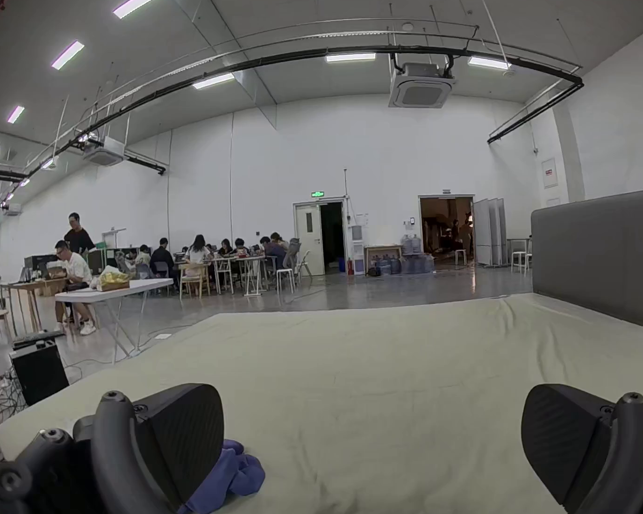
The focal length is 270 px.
camera depth of the spot at pixel x=339, y=284 (feet): 19.1
the spot at pixel x=322, y=30 distance from viewpoint (feet): 13.6
farther object (the spot at pixel x=330, y=27 | the spot at pixel x=203, y=173): spot at pixel x=203, y=173
shallower of the spot at pixel x=283, y=186 and the spot at pixel x=201, y=356: spot at pixel x=201, y=356
the spot at pixel x=189, y=66 depth value (feet): 11.3
